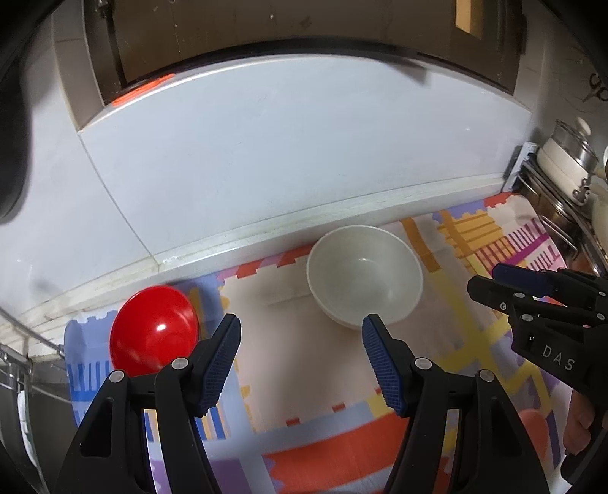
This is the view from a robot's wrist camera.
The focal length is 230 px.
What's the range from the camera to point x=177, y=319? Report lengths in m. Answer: Roughly 0.226 meters.
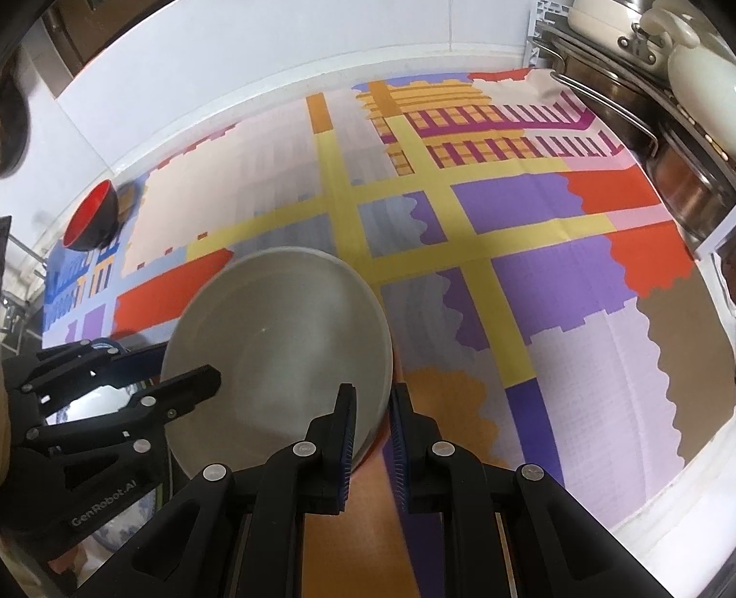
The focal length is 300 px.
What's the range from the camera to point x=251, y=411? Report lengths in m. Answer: Roughly 0.151 meters.
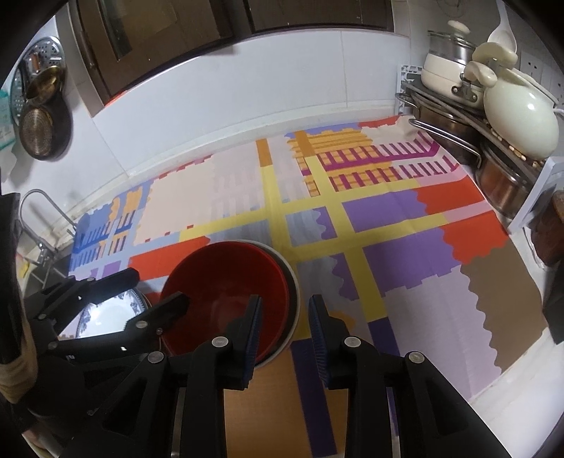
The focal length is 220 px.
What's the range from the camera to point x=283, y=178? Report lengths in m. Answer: Roughly 0.355 meters.
